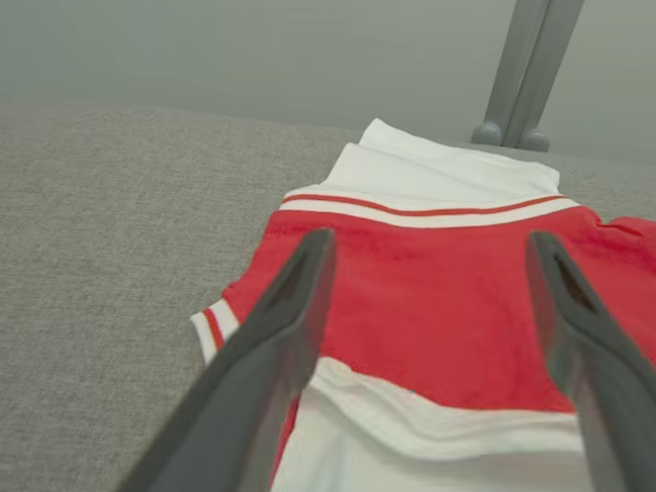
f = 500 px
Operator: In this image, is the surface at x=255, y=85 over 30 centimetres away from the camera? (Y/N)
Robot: Y
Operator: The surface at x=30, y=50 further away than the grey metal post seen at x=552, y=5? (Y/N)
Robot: Y
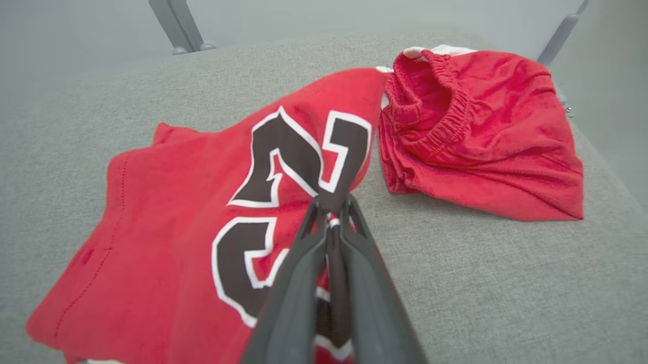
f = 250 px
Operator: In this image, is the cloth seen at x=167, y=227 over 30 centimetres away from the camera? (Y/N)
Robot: N
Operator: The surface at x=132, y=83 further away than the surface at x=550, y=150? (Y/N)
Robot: Y
